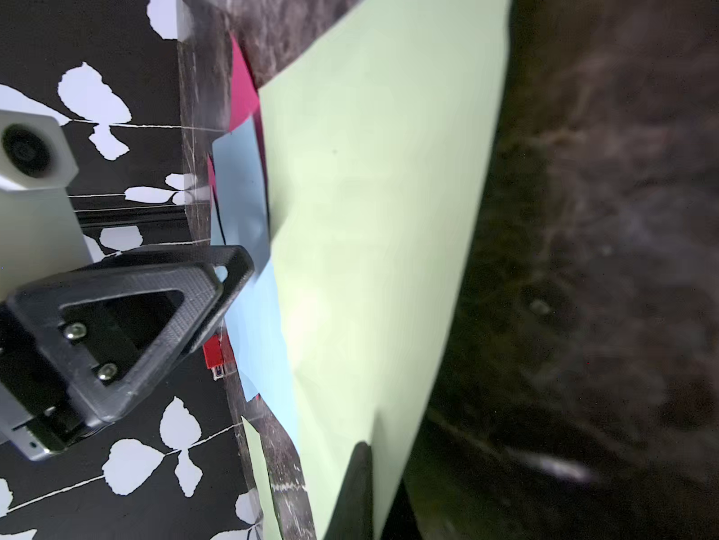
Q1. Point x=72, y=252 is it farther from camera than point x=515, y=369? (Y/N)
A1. Y

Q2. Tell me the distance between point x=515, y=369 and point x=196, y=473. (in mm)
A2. Somewhere around 825 mm.

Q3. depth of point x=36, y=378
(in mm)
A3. It's roughly 125 mm from the lens.

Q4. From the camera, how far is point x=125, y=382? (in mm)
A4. 128 mm, roughly.

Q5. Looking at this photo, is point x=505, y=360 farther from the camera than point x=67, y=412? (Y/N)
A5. N

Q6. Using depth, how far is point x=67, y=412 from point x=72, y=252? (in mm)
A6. Roughly 85 mm.

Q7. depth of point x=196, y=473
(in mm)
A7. 668 mm or so.

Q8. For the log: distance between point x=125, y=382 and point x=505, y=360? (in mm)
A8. They're about 147 mm apart.

